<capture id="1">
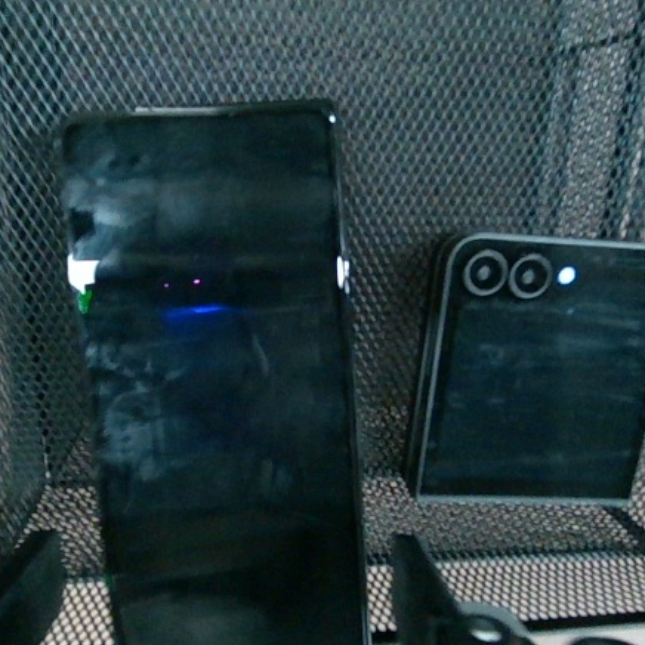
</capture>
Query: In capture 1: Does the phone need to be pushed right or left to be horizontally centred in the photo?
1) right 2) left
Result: 2
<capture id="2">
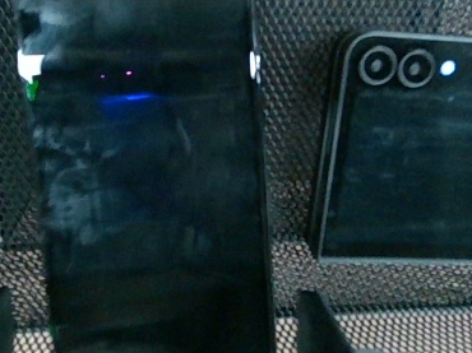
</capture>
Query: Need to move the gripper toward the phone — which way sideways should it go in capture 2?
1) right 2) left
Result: 1
